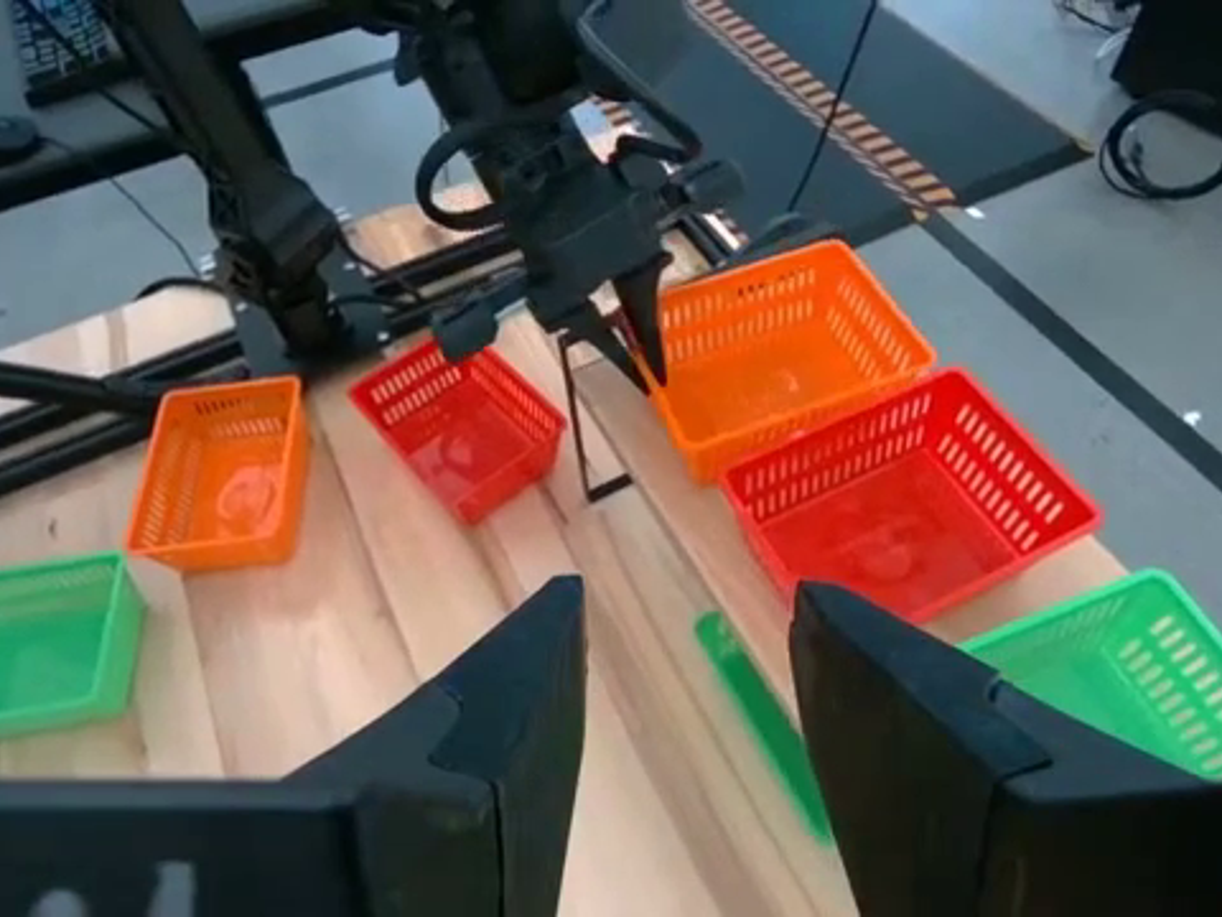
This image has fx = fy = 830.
Q: Tell me the move, in the camera's own directions (left/right, up/down, forward/back), that brings the orange basket at x=227, y=462 to where the red basket at x=907, y=505 is.
A: Right by 0.501 m, down by 0.026 m, back by 0.207 m
Q: Which way across the photo must the green basket at x=1121, y=658 be dragged so that it reaches the orange basket at x=227, y=462? Answer right or left.
A: Left
Q: Tell me whether the orange basket at x=227, y=462 needs to go down or up in the image to reach the green basket at x=1121, y=658.
A: Down
Q: With the green basket at x=1121, y=658 as the destination, does the orange basket at x=227, y=462 travel closer to the camera or farther from the camera?
A: Closer
Q: Do you think the orange basket at x=227, y=462 is too wide for the gripper fingers if they open to 0.07 m? (yes/no)
A: Yes
